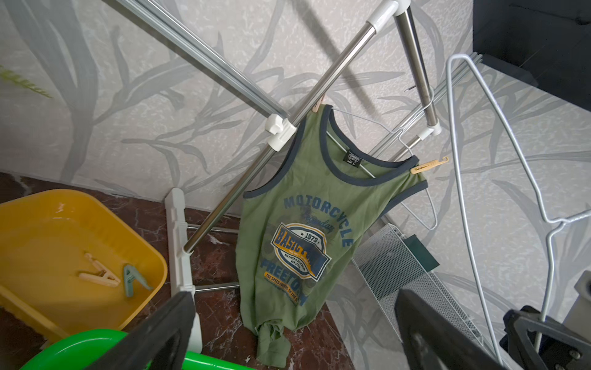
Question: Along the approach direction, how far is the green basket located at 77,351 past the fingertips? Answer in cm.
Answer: 7.6 cm

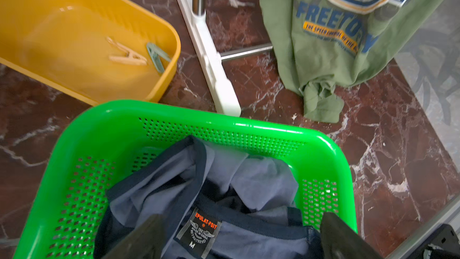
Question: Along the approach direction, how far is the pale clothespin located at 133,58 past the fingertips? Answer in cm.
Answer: 26.4 cm

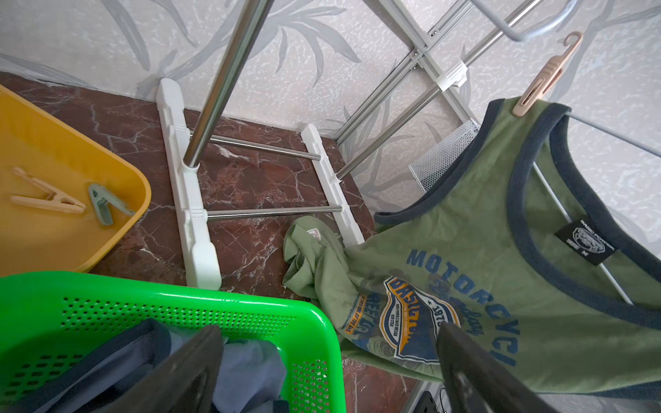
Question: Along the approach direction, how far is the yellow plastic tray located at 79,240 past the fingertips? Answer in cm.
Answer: 17.3 cm

